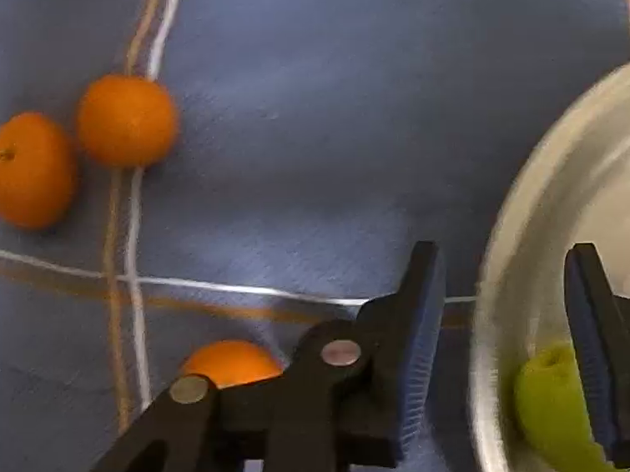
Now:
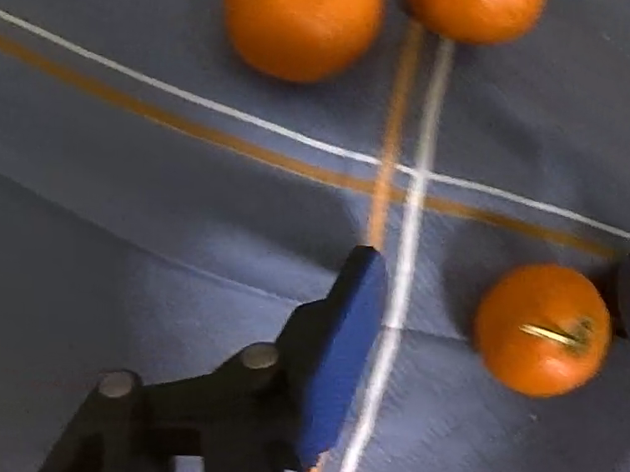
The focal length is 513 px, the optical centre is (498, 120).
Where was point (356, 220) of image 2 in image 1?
[102, 323]
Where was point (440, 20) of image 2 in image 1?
[104, 158]
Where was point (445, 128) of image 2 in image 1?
[142, 240]
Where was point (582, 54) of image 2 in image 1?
[249, 141]
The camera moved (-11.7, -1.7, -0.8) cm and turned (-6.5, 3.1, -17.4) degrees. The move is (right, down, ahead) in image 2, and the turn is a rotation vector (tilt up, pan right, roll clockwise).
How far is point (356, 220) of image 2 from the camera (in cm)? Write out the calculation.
Same point in image 1: (102, 323)
Lens distortion: too large to triangulate
Depth by eye ≈ 13.1 cm
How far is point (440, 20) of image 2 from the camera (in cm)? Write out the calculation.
Same point in image 1: (104, 158)
Lens distortion: too large to triangulate
Depth by eye ≈ 12.9 cm
